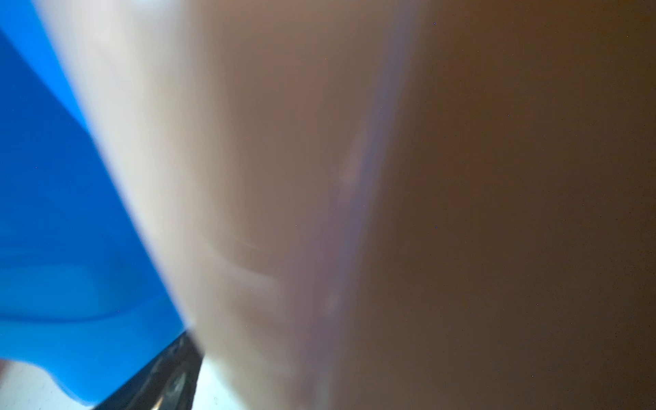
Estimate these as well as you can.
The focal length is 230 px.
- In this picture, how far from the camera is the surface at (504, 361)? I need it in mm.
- 130 mm
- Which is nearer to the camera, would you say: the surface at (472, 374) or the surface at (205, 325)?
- the surface at (472, 374)
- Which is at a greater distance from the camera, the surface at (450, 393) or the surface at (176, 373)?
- the surface at (450, 393)
